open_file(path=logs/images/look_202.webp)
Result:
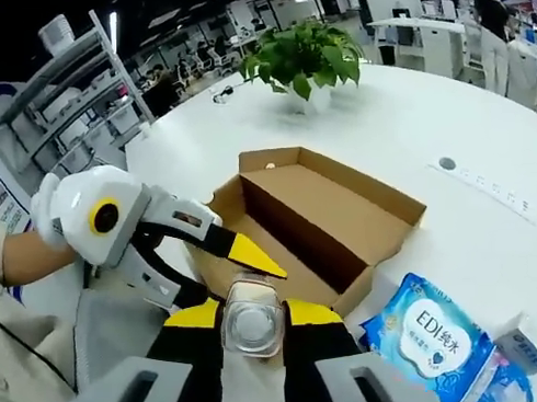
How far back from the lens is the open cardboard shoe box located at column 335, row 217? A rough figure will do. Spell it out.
thirty-one centimetres
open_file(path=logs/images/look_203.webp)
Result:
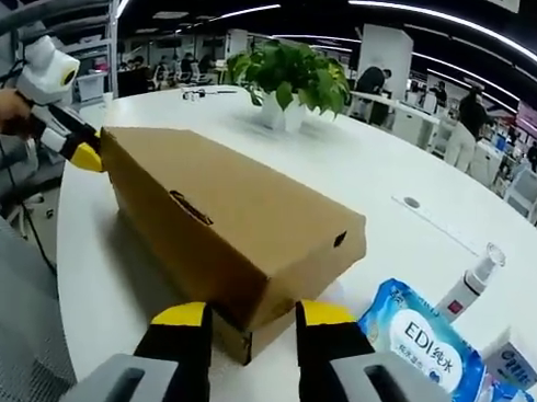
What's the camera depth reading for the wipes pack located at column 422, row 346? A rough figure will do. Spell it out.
fourteen centimetres
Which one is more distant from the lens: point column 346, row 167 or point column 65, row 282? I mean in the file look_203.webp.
point column 346, row 167
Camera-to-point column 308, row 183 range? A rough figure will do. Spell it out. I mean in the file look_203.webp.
forty-four centimetres
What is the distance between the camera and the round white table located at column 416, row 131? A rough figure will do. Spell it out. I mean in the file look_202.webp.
forty-eight centimetres
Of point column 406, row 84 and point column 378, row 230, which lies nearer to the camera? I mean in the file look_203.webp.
point column 378, row 230
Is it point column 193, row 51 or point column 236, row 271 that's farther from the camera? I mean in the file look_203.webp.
point column 193, row 51
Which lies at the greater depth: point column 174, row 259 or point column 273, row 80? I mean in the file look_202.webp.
point column 273, row 80
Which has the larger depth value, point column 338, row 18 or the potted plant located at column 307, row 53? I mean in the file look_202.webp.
point column 338, row 18
